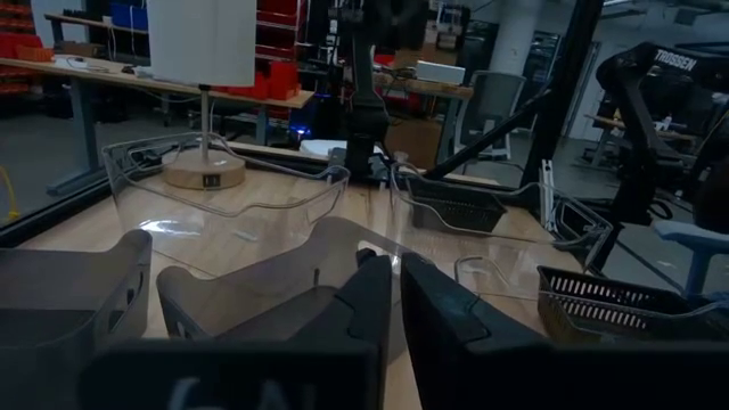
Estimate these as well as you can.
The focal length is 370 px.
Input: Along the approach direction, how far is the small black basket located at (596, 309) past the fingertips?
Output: 24.5 centimeters more.
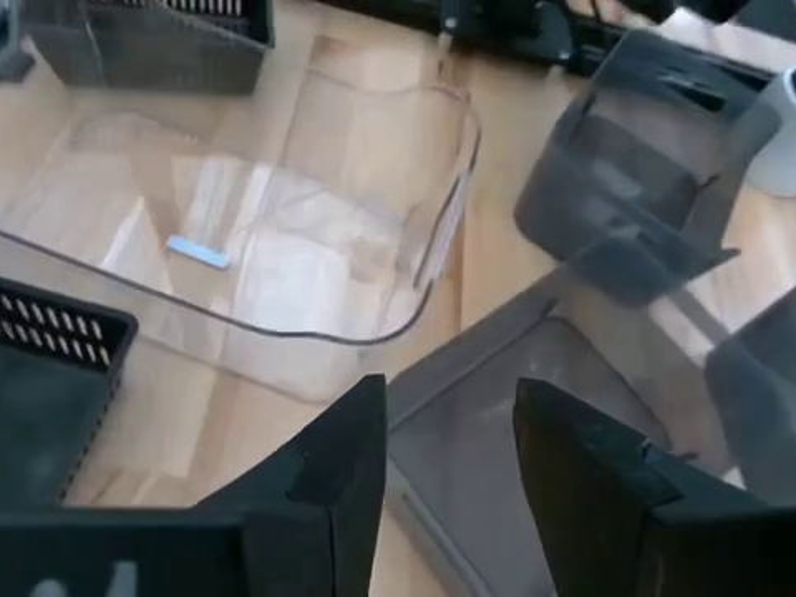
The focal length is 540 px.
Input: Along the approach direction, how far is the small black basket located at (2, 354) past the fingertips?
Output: 15.4 centimeters more.
